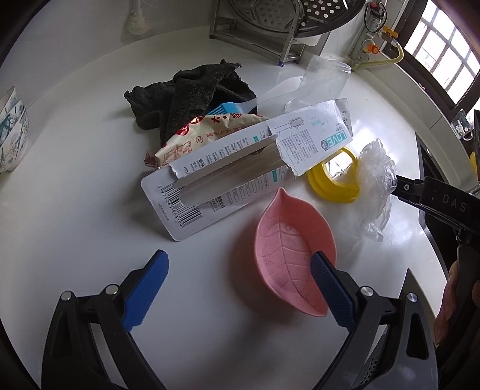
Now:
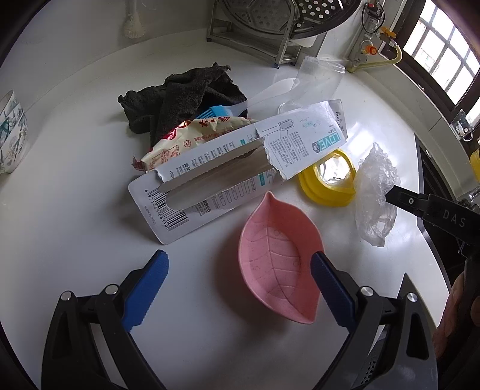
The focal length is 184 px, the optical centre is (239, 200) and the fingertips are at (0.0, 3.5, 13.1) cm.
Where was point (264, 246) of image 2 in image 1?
[277, 241]
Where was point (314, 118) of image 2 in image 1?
[322, 116]
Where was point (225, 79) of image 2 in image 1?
[233, 77]
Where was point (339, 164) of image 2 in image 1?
[345, 161]
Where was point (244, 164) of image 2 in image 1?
[256, 161]
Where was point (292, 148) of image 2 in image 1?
[302, 145]
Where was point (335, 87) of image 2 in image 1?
[341, 86]
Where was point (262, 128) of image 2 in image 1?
[274, 126]
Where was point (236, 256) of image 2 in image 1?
[252, 251]
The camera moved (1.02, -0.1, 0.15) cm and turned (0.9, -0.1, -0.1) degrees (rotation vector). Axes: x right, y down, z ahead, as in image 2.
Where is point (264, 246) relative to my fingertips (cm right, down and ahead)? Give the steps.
In image 1: (277, 241)
Lens distortion: small
Without the rotation = (277, 241) rotated by (-0.9, 0.1, 0.1) degrees = (277, 244)
Parallax in x = 277 - 264 = 13 px
Pixels from centre = 277 - 239 = 38 px
Depth = (focal length × move right - pixels from centre × move ahead) / parallax = (184 × 1.02 - 38 × 0.15) / 13 = (187.68 - 5.7) / 13 = 181.98 / 13 = 14.0 cm
Right of the camera = (x - centre x) × depth / focal length = (264 - 239) × 14.0 / 184 = 1.9 cm
Down from the camera = (y - centre y) × depth / focal length = (246 - 200) × 14.0 / 184 = 3.5 cm
Offset = (right, down, depth) - fingertips = (1.9, 3.5, 14.0) - (0.0, 3.5, 13.1) = (1.9, 0.0, 0.9) cm
Is that point where the fingertips would close? maybe
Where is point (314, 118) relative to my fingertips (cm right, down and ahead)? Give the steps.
In image 1: (322, 116)
Lens distortion: too large to triangulate
Depth ≈ 15.7 cm
Right of the camera ≈ 7.3 cm
Down from the camera ≈ -8.1 cm
Offset = (right, down, depth) - fingertips = (7.3, -8.1, 15.7) - (0.0, 3.5, 13.1) = (7.3, -11.6, 2.6) cm
Is that point where the fingertips would close? no
